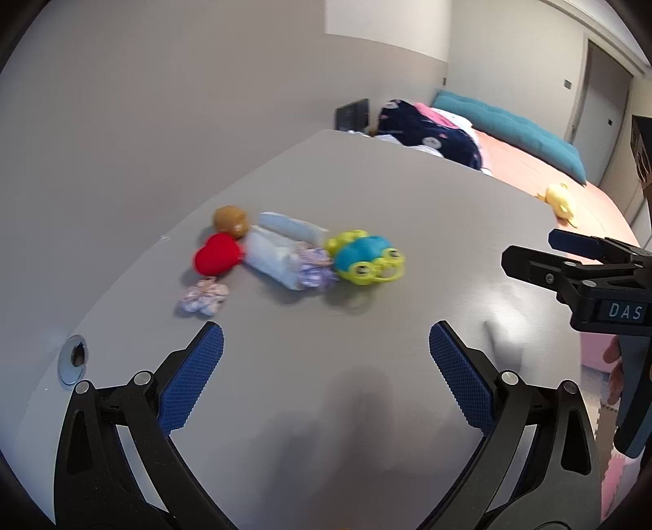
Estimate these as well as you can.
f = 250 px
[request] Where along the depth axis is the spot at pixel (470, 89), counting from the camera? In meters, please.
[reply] 1.910 meters
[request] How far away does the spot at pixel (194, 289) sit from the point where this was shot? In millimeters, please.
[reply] 204 millimeters
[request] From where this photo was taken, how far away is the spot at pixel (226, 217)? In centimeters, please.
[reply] 24.2 centimeters
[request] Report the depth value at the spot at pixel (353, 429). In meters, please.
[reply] 0.140 meters
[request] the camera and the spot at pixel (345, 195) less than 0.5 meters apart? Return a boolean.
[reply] True
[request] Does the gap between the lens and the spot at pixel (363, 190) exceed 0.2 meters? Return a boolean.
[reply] True
